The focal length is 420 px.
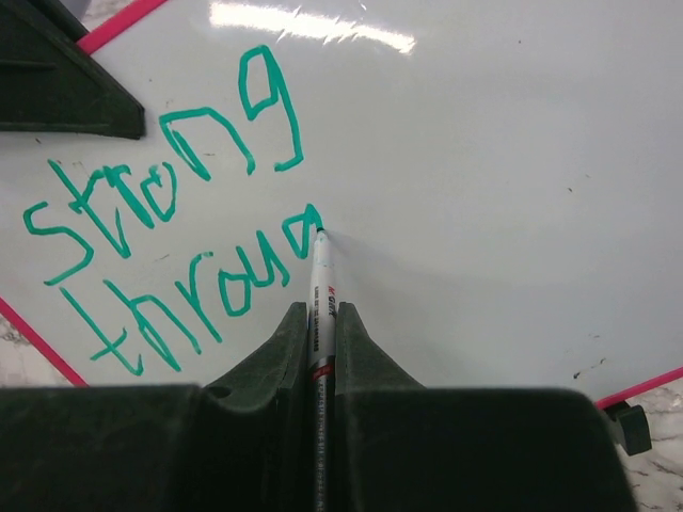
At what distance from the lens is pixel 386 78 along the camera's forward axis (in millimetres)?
165

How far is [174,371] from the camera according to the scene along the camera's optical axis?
21.6cm

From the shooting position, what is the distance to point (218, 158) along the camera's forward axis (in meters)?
0.18

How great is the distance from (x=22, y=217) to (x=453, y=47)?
199 millimetres

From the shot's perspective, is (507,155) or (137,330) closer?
(507,155)

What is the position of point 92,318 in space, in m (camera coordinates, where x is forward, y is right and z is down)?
(0.205, -0.125, 0.030)

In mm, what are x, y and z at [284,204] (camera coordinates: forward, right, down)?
(184, -26, -24)

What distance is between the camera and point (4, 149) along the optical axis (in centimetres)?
17.5

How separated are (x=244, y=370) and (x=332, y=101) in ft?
0.39

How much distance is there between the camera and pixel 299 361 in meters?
0.10

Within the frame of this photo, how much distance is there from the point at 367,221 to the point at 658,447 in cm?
21.7

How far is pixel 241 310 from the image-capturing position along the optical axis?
204 millimetres

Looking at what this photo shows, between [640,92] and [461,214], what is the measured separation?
0.09m

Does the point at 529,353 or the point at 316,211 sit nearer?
the point at 316,211

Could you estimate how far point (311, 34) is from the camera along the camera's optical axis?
6.25 inches

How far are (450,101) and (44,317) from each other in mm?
216

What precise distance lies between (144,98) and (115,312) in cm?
10.3

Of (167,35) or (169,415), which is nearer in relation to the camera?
(169,415)

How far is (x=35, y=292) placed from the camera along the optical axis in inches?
7.85

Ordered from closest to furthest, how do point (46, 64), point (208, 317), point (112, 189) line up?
1. point (46, 64)
2. point (112, 189)
3. point (208, 317)

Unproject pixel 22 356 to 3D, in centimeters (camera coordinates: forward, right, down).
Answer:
(40.4, -31.5, 9.6)

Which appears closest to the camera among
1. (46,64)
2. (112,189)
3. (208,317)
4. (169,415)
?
(169,415)

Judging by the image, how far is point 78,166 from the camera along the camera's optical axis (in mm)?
178
